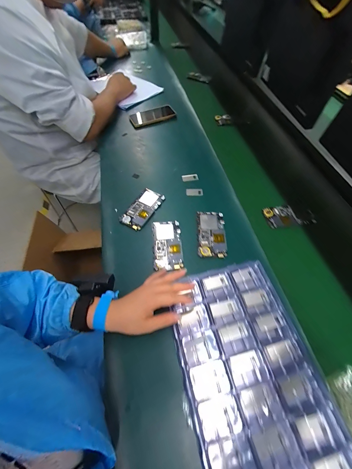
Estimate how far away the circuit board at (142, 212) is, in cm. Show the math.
Edges: (156, 192), (127, 226)
Actual size ≈ 11.5 cm
Apparent size = sqrt((156 - 127)^2 + (226 - 192)^2) = 45 px
Focal length ≈ 210 px
Distance = focal length * actual size / apparent size = 210 * 11.5 / 45 = 53.7 cm
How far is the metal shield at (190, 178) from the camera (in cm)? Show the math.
Edges: (181, 178), (198, 177)
Actual size ≈ 4.7 cm
Apparent size = sqrt((198 - 181)^2 + (178 - 177)^2) = 17 px
Distance = focal length * actual size / apparent size = 210 * 4.7 / 17 = 58.1 cm
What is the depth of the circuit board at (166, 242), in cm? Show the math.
Edges: (165, 222), (169, 271)
Actual size ≈ 11.3 cm
Apparent size = sqrt((169 - 165)^2 + (271 - 222)^2) = 49 px
Distance = focal length * actual size / apparent size = 210 * 11.3 / 49 = 48.4 cm
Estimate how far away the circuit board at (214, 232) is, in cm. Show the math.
Edges: (212, 212), (213, 257)
Actual size ≈ 10.7 cm
Apparent size = sqrt((213 - 212)^2 + (257 - 212)^2) = 45 px
Distance = focal length * actual size / apparent size = 210 * 10.7 / 45 = 49.9 cm
